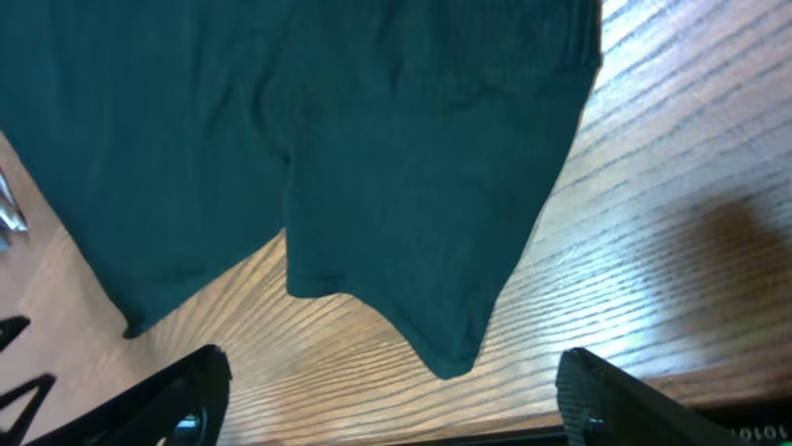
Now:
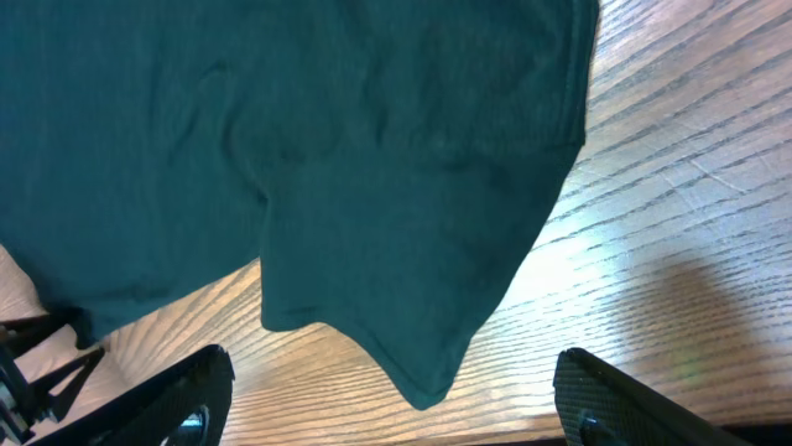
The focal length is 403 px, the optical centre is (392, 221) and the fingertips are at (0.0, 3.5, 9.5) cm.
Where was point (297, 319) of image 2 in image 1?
[321, 286]
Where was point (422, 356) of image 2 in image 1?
[443, 318]
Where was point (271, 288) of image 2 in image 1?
[295, 254]
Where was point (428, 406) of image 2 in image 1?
[453, 378]
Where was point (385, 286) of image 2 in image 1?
[403, 245]
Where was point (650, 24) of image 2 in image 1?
out of view
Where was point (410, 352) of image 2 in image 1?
[432, 318]
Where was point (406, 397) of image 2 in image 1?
[429, 366]
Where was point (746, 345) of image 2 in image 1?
out of view
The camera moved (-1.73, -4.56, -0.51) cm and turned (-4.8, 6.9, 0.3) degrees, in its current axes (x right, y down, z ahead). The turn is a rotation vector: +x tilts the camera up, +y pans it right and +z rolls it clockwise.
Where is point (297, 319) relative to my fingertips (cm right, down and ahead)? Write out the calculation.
Match in image 1: (321, 286)
Lens distortion: small
With the camera's turn undone = (321, 286) rotated by (4.8, -6.9, -0.3) degrees = (271, 254)
Shift in y = 254 − 319 = -65 px
Pixels from centre = 254 − 221 = 33 px
Depth = (focal length × move down − pixels from centre × move ahead) ÷ shift = (403 × (-4.56) − 33 × (-0.51)) ÷ (-65) = (-1837.68 − (-16.83)) ÷ (-65) = -1820.85 ÷ (-65) = 28.0 cm
Right of the camera = (x − centre x) × depth ÷ focal length = (297 − 392) × 28.0 ÷ 403 = -6.6 cm
Down from the camera = (y − centre y) × depth ÷ focal length = (319 − 221) × 28.0 ÷ 403 = 6.8 cm
Offset = (right, down, depth) − fingertips = (-6.6, 6.8, 28.0) − (0.0, 3.5, 9.5) = (-6.6, 3.3, 18.5) cm
Between the fingers? no
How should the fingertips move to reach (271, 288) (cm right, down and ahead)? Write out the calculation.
Match in image 1: (295, 254)
Lens distortion: small
With the camera's turn undone = (295, 254) rotated by (4.8, -6.9, -0.3) degrees = (242, 221)
Shift in y = 221 − 288 = -67 px
Pixels from centre = 221 − 221 = 0 px
Depth = (focal length × move down − pixels from centre × move ahead) ÷ shift = (403 × (-4.56) − 0 × (-0.51)) ÷ (-67) = (-1837.68 − 0) ÷ (-67) = -1837.68 ÷ (-67) = 27.4 cm
Right of the camera = (x − centre x) × depth ÷ focal length = (271 − 392) × 27.4 ÷ 403 = -8.2 cm
Down from the camera = (y − centre y) × depth ÷ focal length = (288 − 221) × 27.4 ÷ 403 = 4.6 cm
Offset = (right, down, depth) − fingertips = (-8.2, 4.6, 27.4) − (0.0, 3.5, 9.5) = (-8.2, 1.1, 17.9) cm
Between the fingers? no
